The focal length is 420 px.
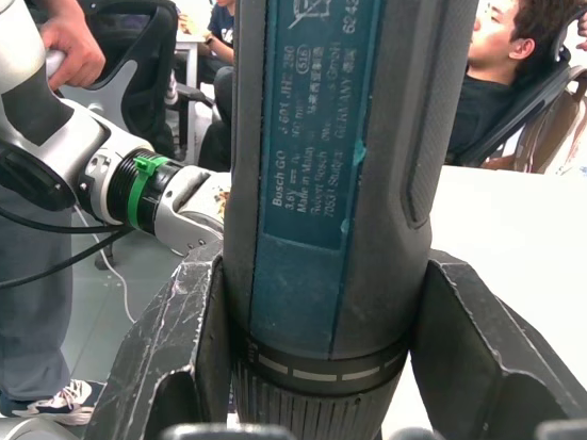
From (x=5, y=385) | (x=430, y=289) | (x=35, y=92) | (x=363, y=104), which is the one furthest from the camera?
(x=5, y=385)

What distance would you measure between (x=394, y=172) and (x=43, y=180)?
282 millimetres

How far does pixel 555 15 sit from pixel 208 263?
1145mm

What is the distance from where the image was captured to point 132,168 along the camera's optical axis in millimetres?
276

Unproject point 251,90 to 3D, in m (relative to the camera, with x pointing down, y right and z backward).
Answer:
(-0.019, -0.006, -0.061)

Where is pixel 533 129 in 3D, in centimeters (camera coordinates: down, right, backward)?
(-23.6, 62.3, -107.9)

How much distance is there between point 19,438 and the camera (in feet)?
0.966

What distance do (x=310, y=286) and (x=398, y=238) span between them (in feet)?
0.052

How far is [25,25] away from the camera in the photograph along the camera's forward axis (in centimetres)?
24.7

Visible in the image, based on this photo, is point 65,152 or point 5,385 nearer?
point 65,152

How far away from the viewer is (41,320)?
30.68 inches

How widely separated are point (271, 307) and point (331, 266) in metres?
0.014

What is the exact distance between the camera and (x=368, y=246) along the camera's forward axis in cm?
6.4

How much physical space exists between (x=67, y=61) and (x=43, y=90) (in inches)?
11.65

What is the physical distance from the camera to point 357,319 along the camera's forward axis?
7.0 cm

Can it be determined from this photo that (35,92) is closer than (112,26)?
Yes

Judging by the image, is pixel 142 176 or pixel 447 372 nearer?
pixel 447 372

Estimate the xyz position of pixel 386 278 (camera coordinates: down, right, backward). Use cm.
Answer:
(0.9, 1.5, -6.7)

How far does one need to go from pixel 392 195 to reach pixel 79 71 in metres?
0.583

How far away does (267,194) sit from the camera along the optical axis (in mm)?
65

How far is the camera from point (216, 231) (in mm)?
261

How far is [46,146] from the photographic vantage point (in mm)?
277

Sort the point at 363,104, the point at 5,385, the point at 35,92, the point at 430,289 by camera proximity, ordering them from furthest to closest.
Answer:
the point at 5,385, the point at 35,92, the point at 430,289, the point at 363,104
